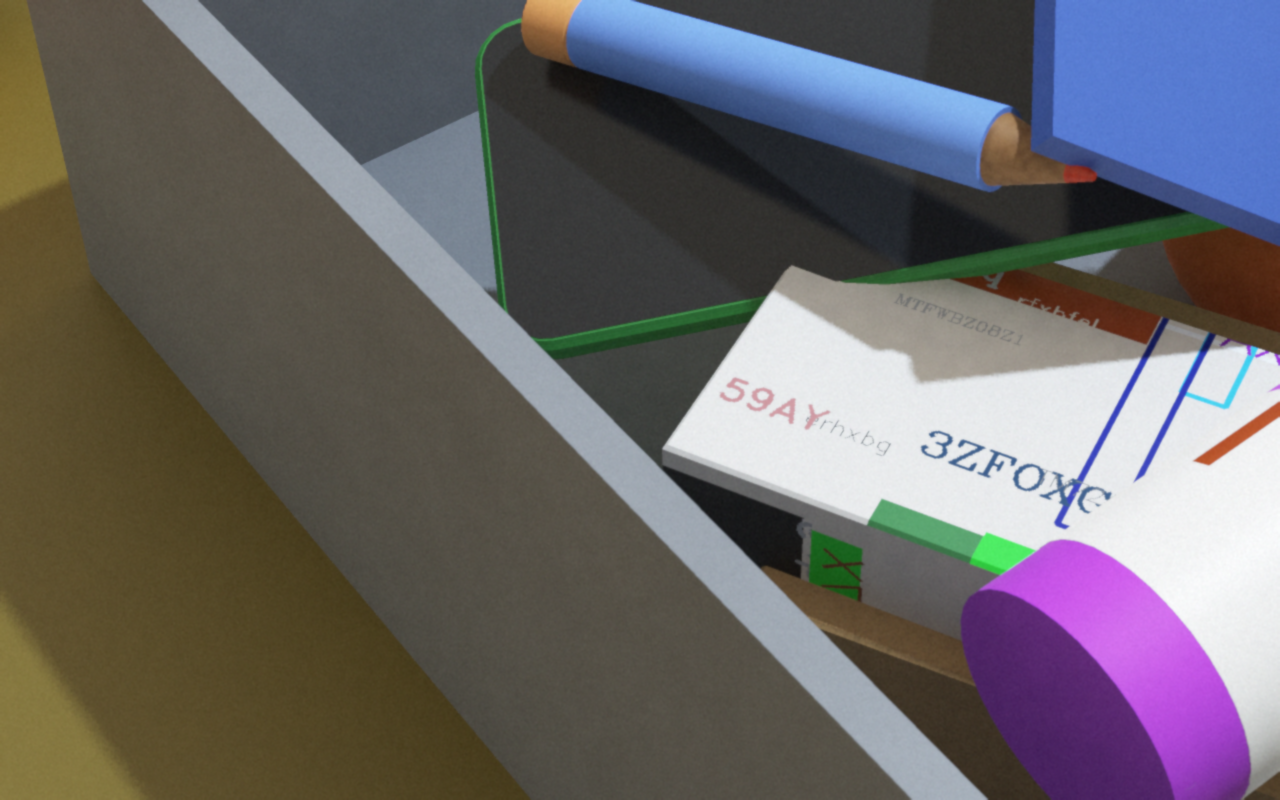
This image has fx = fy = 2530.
Comparing how far the spot at [444, 33] and the marker at [796, 91] are from the camera, the nearer is the marker at [796, 91].
The depth of the spot at [1015, 330] is 19.1 inches.
From where the picture was taken, the spot at [809, 27] is about 20.3 inches away.
Judging by eye, the spot at [991, 773] is 18.5 inches from the camera.
From the marker at [796, 91] to the spot at [1015, 330] it is 2.5 inches.
For the spot at [683, 133] versus the spot at [14, 196], the deeper object is the spot at [14, 196].
Looking through the camera, the spot at [905, 325] is about 19.1 inches away.
Measured point to point, the spot at [991, 773] and the spot at [809, 27] are 6.1 inches apart.
